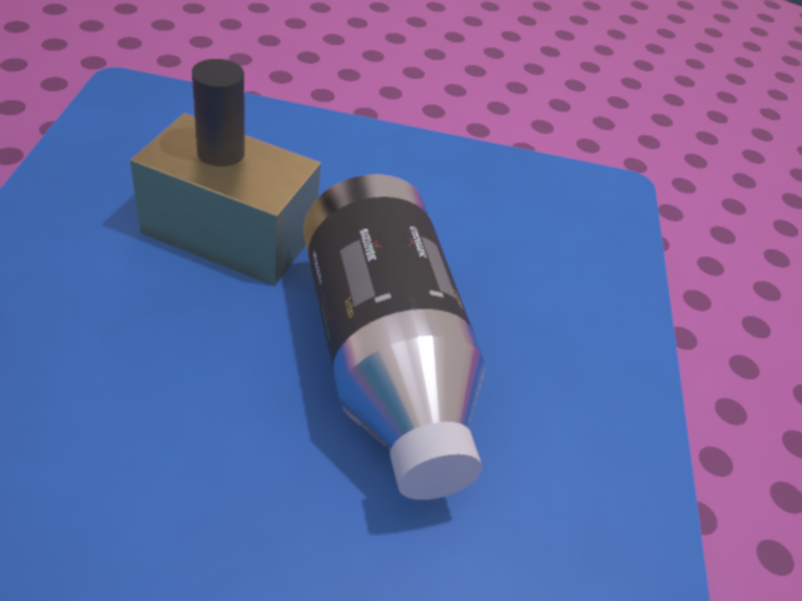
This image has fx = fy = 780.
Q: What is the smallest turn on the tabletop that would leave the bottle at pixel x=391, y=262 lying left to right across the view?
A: 77 deg
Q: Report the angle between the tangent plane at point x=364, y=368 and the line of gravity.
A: 32 deg
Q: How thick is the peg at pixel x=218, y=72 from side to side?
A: 2 cm
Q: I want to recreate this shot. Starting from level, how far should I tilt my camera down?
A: 46 deg
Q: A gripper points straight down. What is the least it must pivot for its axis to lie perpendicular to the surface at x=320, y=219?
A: 58 deg
